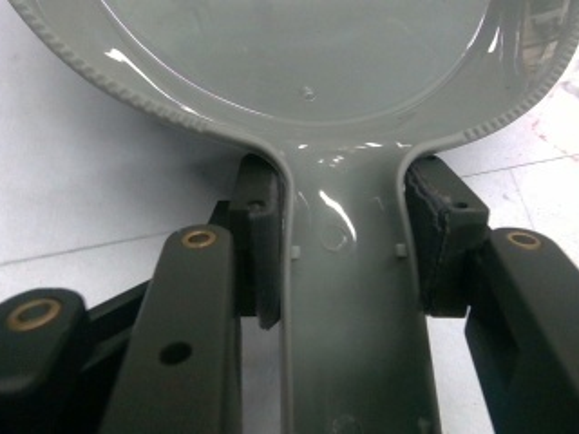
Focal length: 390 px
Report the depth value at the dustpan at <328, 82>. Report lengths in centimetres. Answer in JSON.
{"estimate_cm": 12.9}
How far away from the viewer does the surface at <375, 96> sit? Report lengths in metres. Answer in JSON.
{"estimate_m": 0.130}
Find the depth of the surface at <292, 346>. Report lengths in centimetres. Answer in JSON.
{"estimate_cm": 8.5}
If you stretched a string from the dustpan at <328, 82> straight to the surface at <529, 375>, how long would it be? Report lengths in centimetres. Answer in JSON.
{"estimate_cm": 10.2}
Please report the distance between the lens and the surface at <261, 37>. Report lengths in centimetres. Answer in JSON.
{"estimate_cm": 12.7}
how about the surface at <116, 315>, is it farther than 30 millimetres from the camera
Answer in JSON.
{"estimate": true}
